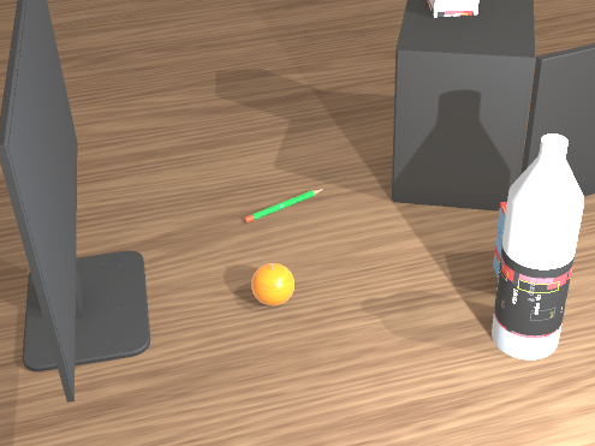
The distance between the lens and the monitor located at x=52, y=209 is 1.05 m.
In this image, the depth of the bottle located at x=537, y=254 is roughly 1.08 m.
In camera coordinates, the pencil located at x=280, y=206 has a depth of 1.46 m.
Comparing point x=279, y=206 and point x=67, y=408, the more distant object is point x=279, y=206.
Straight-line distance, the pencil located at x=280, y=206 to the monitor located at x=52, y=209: 0.49 m.
